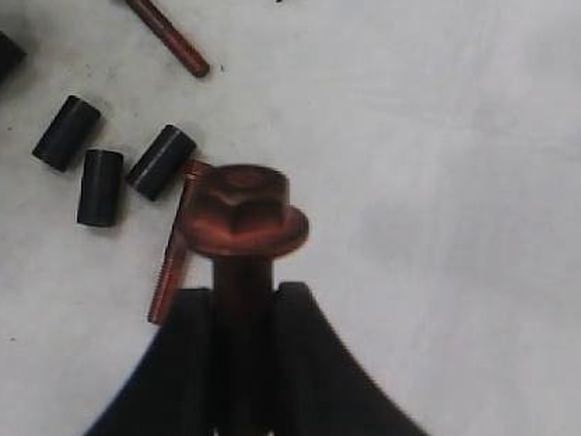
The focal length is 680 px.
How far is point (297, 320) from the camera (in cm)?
10.0
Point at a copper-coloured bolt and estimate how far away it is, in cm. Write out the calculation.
Pixel: (240, 223)
Opposite edges: (235, 165), (272, 422)
Size in the image = √((272 - 235)² + (422 - 165)²) = 260 px
Real size ≈ 4.0 cm
Depth = focal length · real size / size in the image = 680 · 4.0 / 260 = 10.5 cm
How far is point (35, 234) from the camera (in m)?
0.33
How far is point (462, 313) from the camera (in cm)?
30.9
